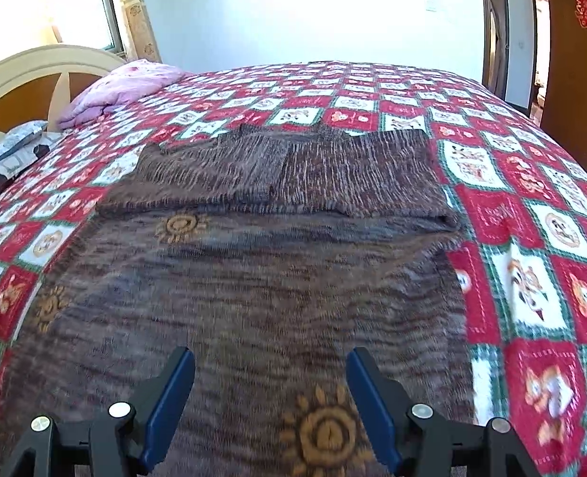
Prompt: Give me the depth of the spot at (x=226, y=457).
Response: 4.9 in, roughly.

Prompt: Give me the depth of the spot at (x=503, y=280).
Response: 7.4 in, roughly.

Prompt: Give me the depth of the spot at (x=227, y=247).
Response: 8.9 in, roughly.

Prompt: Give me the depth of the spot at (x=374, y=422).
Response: 2.9 in, roughly.

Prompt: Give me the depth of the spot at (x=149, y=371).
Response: 6.3 in, roughly.

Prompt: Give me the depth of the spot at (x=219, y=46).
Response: 76.9 in, roughly.

